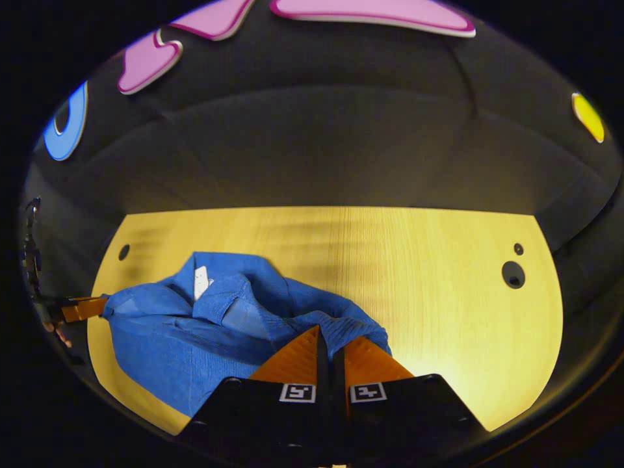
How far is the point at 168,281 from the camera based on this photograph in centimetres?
30.8

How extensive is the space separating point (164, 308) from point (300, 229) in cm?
27.2

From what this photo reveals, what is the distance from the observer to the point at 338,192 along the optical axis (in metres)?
0.325

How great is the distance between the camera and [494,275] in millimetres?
227

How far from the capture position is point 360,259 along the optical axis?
29.3cm

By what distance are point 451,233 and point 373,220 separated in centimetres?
13.8

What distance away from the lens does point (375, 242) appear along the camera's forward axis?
30.5 cm

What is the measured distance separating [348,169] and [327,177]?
0.115 ft

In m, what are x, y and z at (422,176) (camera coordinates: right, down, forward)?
(0.158, -0.096, 0.261)

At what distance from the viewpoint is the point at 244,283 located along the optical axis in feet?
0.788

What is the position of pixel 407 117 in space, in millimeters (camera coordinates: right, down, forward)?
(101, -146, 177)

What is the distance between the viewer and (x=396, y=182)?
28.3 cm

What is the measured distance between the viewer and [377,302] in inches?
9.84

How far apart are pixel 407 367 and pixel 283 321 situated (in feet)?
0.564

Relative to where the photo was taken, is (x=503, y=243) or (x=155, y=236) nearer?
(x=503, y=243)

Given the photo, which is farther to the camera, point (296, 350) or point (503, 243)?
point (503, 243)

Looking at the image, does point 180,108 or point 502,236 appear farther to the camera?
point 502,236

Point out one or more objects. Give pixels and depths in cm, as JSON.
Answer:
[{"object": "yellow wooden table", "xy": [453, 305], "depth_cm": 22.1}]
